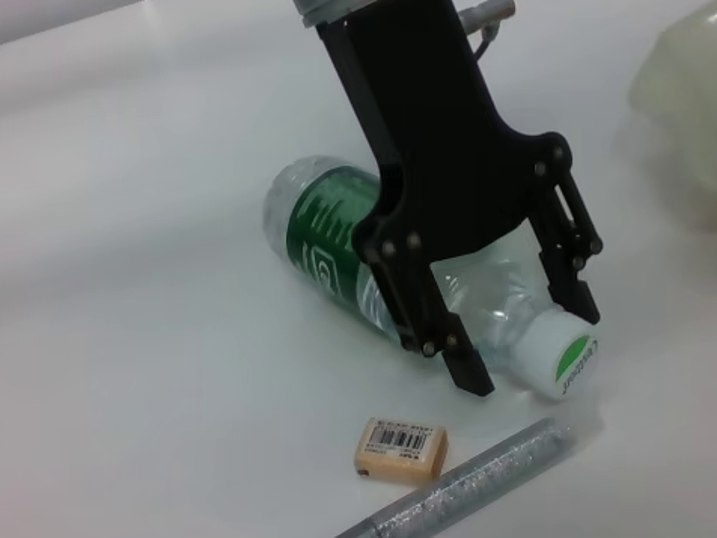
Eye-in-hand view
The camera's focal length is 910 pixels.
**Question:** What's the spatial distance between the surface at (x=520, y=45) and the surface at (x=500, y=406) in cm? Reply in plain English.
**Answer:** The straight-line distance between the surface at (x=520, y=45) and the surface at (x=500, y=406) is 32.2cm.

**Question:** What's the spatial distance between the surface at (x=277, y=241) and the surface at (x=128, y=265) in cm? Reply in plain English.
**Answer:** The straight-line distance between the surface at (x=277, y=241) and the surface at (x=128, y=265) is 11.4cm.

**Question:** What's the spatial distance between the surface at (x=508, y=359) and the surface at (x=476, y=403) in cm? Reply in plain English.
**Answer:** The straight-line distance between the surface at (x=508, y=359) and the surface at (x=476, y=403) is 3.5cm.

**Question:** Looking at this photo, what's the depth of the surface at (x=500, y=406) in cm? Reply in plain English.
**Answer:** Relative to the camera, the surface at (x=500, y=406) sits at a depth of 37.1cm.

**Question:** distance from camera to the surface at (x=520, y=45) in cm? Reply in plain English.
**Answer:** Seen from the camera, the surface at (x=520, y=45) lies at a depth of 61.2cm.

